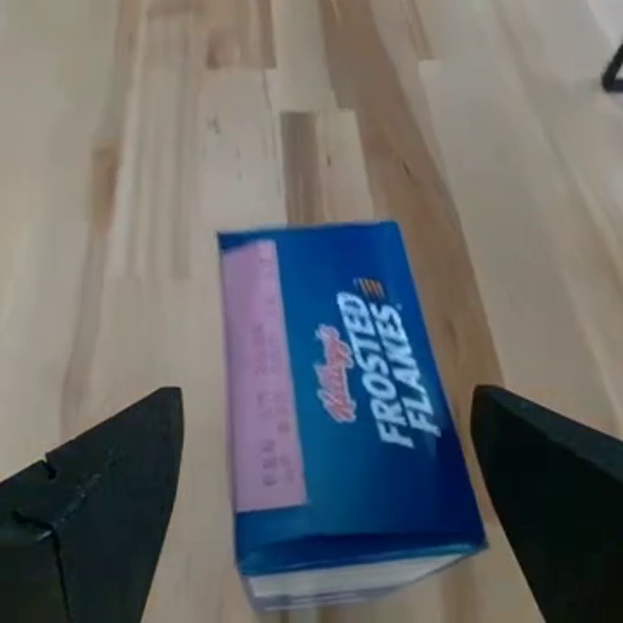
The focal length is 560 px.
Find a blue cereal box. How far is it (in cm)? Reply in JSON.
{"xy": [352, 494], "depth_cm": 9.5}
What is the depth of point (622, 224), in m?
0.289
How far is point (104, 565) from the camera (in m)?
0.072
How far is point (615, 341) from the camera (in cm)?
25.3
